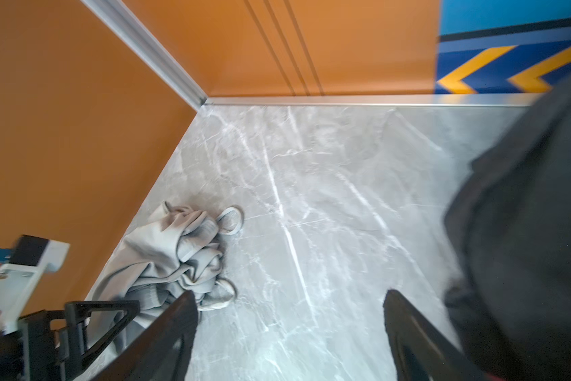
Find the distance between the dark charcoal garment near (532, 222) and the camera. [cm] -> Approximately 17.4 centimeters.
Could you work out how far sideways the hand needs to shift to line up with the dark charcoal garment near (532, 222) in cm? -> Right 18.8 centimeters.
